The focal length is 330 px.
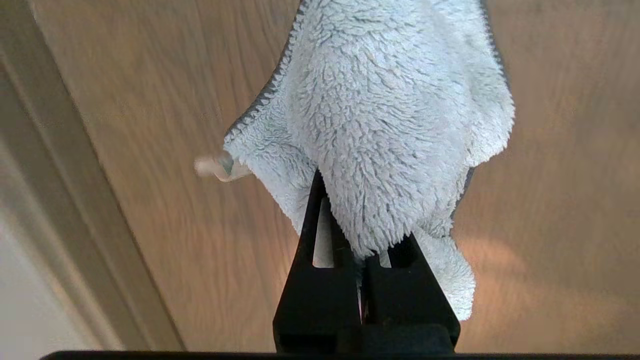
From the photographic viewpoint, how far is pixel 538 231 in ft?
0.781

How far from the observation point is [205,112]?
23.0cm

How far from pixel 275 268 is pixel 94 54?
0.705 feet

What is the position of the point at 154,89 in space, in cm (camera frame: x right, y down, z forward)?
(-11.4, -6.8, 22.7)

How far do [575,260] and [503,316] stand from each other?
0.079 m

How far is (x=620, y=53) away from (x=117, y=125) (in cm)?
32.2

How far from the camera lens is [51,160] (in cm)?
23.1

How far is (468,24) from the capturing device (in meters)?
0.130

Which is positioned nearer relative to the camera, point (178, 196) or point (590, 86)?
point (590, 86)

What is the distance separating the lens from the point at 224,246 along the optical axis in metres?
0.296

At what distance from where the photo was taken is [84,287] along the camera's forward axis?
0.862ft

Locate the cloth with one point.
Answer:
(390, 115)

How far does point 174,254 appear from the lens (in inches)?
12.25

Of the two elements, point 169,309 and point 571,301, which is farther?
point 169,309

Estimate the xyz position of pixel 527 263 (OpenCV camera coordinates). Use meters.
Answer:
(0.164, 0.060, 0.254)

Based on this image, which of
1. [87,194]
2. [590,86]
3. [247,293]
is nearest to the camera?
[590,86]

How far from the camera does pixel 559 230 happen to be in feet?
0.768

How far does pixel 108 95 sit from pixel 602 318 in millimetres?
424
